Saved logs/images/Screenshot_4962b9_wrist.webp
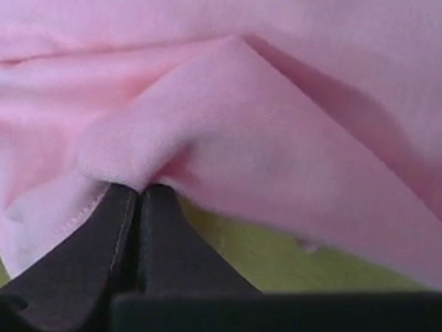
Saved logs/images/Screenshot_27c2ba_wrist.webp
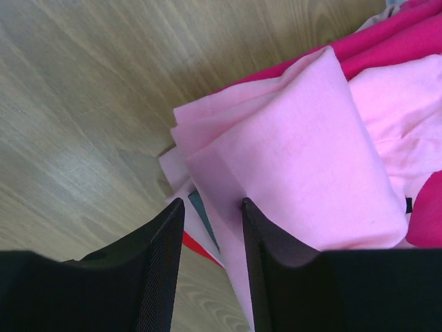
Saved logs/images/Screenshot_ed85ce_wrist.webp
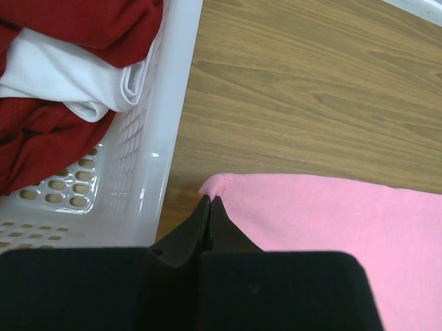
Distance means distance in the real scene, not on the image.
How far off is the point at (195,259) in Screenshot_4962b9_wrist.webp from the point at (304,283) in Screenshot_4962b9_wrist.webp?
Just about 98mm.
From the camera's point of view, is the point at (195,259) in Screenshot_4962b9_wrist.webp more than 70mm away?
Yes.
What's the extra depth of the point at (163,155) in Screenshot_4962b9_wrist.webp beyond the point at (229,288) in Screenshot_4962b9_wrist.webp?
Just about 63mm.
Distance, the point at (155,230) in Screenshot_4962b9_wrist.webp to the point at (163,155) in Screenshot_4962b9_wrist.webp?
Looks like 42mm.
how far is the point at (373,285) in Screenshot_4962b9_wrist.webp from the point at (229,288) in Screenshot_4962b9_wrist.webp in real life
About 103mm.
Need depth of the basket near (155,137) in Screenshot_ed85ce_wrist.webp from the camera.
Close to 115mm.
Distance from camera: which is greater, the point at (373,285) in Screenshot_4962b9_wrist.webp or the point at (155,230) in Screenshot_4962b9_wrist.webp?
The point at (373,285) in Screenshot_4962b9_wrist.webp, I'd say.
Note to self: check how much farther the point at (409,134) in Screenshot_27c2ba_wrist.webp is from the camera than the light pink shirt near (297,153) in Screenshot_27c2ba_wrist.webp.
Around 28mm, I think.
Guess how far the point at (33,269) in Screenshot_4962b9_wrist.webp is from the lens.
I'd estimate 90mm.
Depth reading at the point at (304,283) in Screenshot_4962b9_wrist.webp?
The camera is 186mm from the point at (304,283) in Screenshot_4962b9_wrist.webp.
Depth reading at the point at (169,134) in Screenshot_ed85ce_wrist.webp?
Close to 117mm.
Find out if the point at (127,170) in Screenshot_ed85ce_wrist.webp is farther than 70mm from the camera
Yes.
